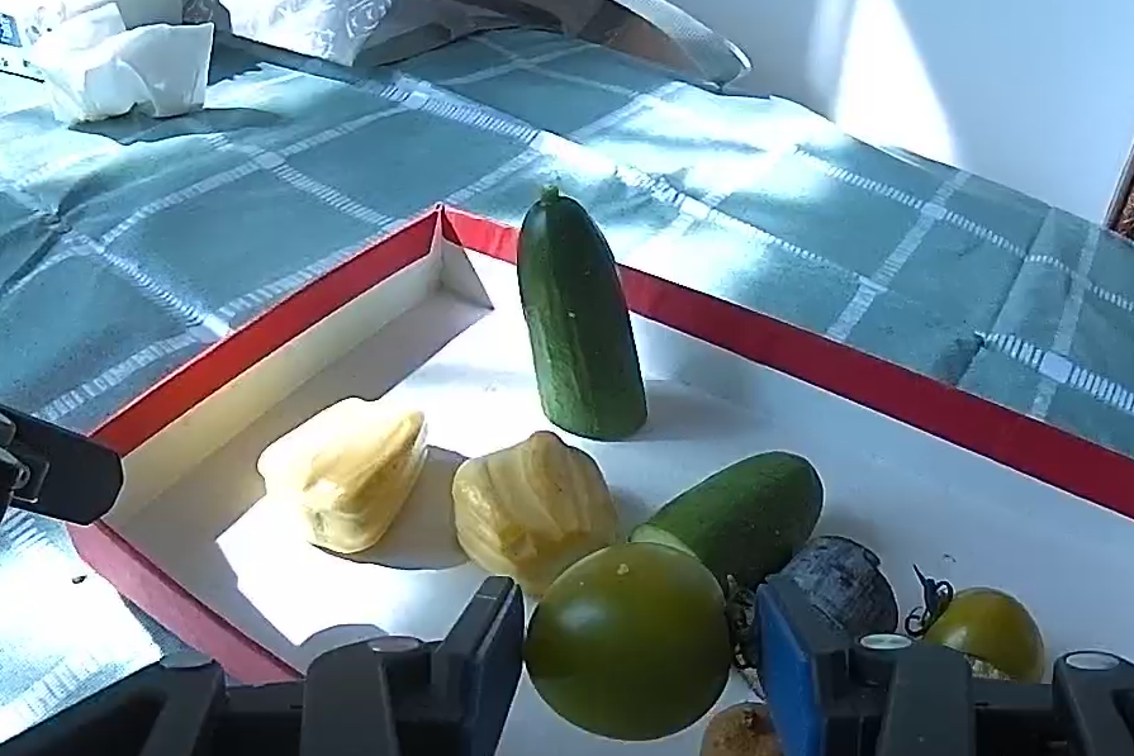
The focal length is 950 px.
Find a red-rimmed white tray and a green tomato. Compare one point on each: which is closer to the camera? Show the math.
Red-rimmed white tray: pixel (973, 491), depth ≈ 29.7 cm
Green tomato: pixel (629, 640), depth ≈ 13.0 cm
Compare the depths: 13.0 < 29.7
Closer: green tomato
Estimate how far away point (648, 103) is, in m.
0.542
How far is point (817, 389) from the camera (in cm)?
31.4
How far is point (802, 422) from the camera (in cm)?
31.5
